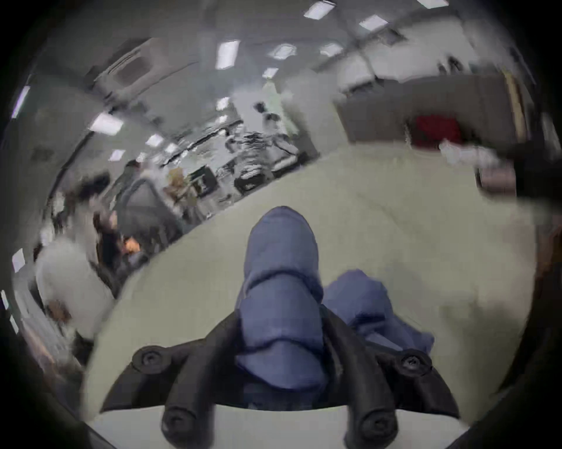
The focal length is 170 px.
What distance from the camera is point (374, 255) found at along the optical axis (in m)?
0.231

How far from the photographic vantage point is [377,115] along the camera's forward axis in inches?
27.54

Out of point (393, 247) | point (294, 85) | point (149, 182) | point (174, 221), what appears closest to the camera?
point (393, 247)

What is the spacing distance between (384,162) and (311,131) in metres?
2.680

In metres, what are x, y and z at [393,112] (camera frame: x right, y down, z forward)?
(0.578, -0.578, 0.600)

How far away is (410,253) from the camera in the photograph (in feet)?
0.643

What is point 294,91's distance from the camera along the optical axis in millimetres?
2364

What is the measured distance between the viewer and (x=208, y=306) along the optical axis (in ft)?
0.966

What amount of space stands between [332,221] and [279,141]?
2.810 meters

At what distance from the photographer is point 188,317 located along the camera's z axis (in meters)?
0.287

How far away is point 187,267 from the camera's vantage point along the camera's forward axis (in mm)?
494

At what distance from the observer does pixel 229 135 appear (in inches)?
124.02

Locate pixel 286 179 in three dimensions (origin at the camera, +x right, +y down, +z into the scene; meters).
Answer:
(0.026, -0.234, 0.842)

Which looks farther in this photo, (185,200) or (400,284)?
(185,200)

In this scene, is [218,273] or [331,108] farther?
[331,108]

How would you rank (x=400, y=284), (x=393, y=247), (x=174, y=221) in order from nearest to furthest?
1. (x=400, y=284)
2. (x=393, y=247)
3. (x=174, y=221)

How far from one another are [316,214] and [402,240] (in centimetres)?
22.2

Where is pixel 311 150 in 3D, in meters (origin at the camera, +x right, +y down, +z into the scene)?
(0.592, -1.500, 3.098)

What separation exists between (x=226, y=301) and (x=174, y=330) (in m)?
0.153

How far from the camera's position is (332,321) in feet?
0.244

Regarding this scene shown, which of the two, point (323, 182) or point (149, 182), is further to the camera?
point (149, 182)

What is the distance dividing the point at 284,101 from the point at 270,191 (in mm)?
3151

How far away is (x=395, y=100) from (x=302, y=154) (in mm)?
2312
